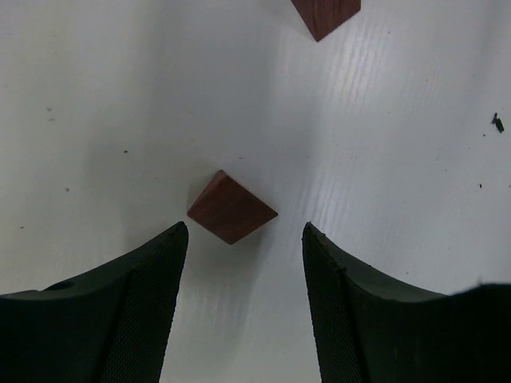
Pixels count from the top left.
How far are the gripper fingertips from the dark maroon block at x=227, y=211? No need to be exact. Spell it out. twelve millimetres
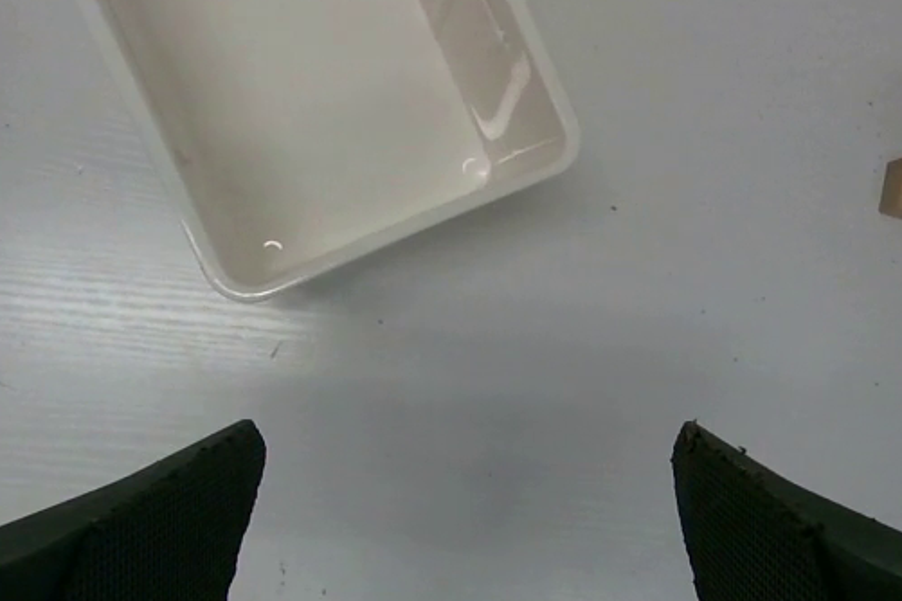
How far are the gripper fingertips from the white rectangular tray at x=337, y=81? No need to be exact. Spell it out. two hundred thirty-nine millimetres
